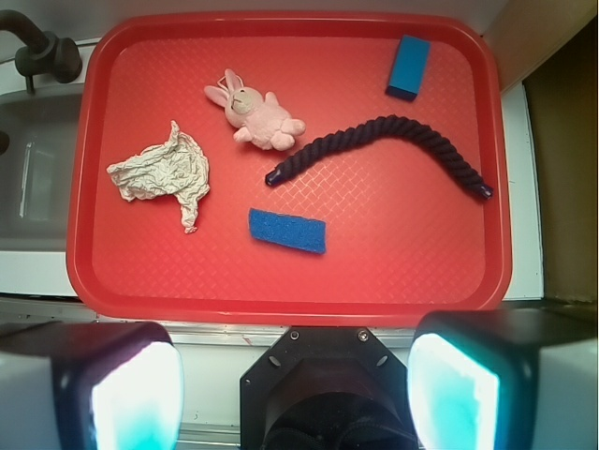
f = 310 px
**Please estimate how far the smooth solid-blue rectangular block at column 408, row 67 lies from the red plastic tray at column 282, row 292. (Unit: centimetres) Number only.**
24.8

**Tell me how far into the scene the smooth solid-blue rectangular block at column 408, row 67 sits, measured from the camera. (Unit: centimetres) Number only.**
29.3

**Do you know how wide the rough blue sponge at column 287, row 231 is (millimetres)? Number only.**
28

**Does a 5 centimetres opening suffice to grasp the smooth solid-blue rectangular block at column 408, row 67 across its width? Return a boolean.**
True

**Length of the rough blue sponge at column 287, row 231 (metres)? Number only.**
0.067

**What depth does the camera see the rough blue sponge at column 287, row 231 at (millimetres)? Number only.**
270

